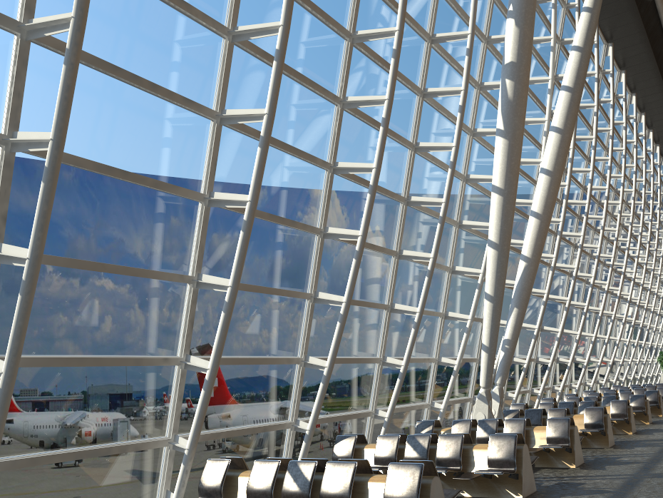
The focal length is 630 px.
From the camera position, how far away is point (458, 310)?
16015 millimetres

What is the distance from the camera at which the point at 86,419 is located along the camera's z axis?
742 centimetres

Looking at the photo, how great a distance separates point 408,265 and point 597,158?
1400 centimetres

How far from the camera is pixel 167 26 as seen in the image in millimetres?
8053

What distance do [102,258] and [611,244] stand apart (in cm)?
2733

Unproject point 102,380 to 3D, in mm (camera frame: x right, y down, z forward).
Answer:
(-2782, 1596, 7567)

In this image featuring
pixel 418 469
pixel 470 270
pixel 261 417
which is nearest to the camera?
pixel 418 469

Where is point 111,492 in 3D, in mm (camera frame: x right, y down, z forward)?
(-2791, 3081, 7762)

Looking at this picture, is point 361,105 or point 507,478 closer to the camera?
point 507,478

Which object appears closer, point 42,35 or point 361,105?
point 42,35

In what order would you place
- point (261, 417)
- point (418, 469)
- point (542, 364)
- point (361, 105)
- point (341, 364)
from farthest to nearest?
1. point (542, 364)
2. point (341, 364)
3. point (361, 105)
4. point (261, 417)
5. point (418, 469)

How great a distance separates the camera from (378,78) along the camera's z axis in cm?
1200

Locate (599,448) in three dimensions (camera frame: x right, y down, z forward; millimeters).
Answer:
(5826, 4319, 13201)

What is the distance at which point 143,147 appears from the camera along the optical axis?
7865mm

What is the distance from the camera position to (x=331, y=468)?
6821mm

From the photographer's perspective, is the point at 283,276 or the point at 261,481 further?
the point at 283,276

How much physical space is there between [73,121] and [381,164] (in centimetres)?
490

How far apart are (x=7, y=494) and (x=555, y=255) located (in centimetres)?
1640

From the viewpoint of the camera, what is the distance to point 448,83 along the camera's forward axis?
47.1 feet

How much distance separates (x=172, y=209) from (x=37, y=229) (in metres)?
2.45

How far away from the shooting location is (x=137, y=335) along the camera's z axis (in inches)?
313

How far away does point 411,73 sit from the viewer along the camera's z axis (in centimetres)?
1300

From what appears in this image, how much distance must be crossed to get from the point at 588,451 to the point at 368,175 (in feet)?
24.1
